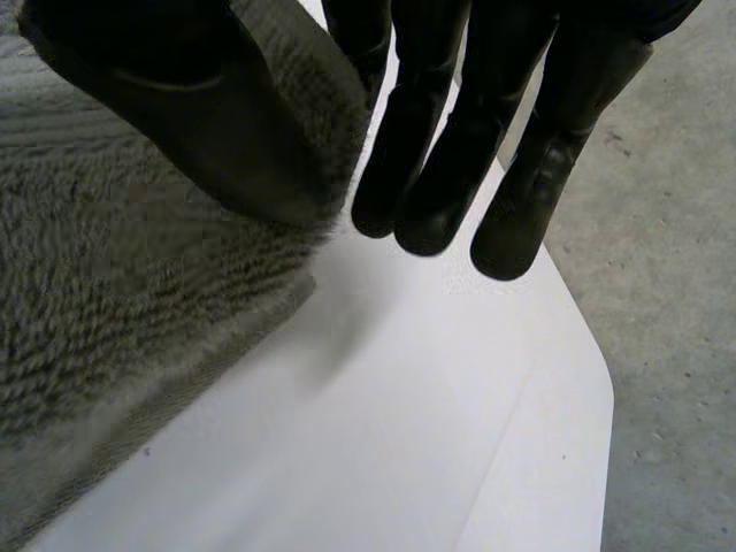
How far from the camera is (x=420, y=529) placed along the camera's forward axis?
0.603 feet

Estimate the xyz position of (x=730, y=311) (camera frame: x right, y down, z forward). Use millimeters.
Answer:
(358, 38, 437)

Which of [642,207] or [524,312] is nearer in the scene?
[524,312]

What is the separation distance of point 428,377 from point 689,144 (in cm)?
36.8

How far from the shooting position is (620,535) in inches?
22.21

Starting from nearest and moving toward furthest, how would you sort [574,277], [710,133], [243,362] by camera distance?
[243,362] < [710,133] < [574,277]

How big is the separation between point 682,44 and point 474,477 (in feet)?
1.35

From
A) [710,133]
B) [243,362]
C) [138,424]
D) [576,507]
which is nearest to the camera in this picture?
[138,424]

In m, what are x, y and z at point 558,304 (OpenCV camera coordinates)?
(0.191, 0.032, 0.445)

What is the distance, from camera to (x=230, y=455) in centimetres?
13.6

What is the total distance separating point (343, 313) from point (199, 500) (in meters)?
0.09

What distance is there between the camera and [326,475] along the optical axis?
0.16 metres

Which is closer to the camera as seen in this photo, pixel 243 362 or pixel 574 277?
pixel 243 362

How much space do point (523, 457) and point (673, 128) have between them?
34.1 cm

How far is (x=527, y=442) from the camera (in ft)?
0.92

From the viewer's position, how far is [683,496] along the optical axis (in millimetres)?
512

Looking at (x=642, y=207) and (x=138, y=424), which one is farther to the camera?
(x=642, y=207)

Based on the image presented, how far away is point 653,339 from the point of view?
1.573 feet

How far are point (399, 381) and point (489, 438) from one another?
0.08 metres

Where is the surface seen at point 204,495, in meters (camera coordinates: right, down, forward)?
(-0.045, 0.062, 0.126)

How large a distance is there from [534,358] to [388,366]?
18.1cm

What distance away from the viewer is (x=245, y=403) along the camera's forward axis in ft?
0.48

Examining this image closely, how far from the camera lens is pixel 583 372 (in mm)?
425
